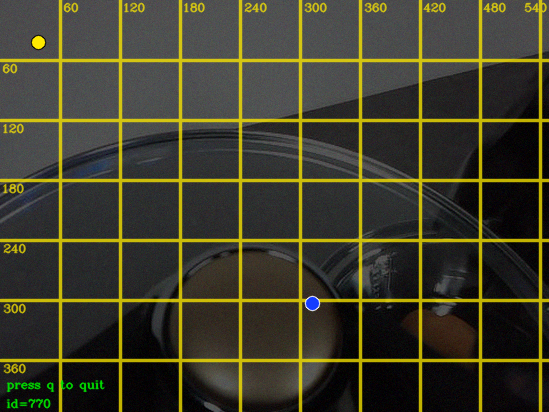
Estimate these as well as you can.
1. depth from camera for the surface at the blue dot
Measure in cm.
10.6 centimeters.
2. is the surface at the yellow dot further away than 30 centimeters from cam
Yes.
